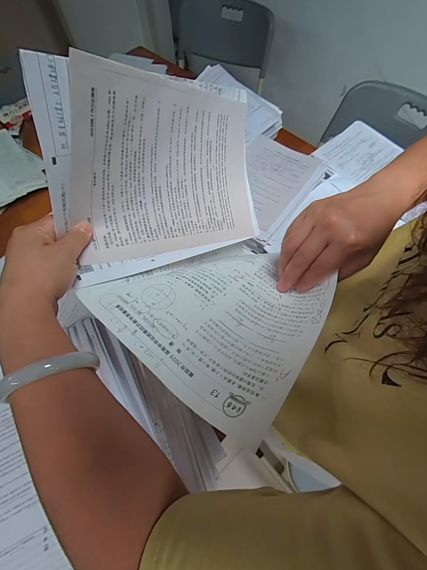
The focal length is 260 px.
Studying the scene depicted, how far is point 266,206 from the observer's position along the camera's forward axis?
62.8 centimetres

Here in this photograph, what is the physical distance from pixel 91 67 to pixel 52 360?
22.6 centimetres

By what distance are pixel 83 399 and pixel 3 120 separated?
3.601 ft

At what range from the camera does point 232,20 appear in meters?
1.275

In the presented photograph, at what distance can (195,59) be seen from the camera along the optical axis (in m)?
1.338

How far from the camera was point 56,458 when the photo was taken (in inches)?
6.27

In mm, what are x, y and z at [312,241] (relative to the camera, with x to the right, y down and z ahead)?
(99, -43, 258)

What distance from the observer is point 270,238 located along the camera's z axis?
590 mm

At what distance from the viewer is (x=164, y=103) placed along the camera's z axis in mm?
283

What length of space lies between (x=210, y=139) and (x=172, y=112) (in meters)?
0.075

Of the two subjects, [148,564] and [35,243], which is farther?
[35,243]

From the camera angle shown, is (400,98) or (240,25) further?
(240,25)

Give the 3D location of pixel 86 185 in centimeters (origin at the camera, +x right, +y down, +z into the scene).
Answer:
(-12.8, -10.0, 26.1)

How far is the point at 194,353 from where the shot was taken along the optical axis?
0.245 meters

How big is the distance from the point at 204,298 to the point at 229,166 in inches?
8.82

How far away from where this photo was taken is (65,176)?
0.760 feet

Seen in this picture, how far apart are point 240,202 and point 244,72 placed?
1289mm

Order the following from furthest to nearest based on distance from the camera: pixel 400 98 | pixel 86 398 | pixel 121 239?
pixel 400 98 → pixel 121 239 → pixel 86 398

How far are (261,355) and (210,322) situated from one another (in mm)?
61

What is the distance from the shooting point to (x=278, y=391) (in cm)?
20.2

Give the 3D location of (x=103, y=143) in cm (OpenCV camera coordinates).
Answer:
(-10.6, -13.6, 24.9)

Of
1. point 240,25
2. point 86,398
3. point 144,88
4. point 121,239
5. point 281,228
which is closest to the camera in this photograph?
point 86,398
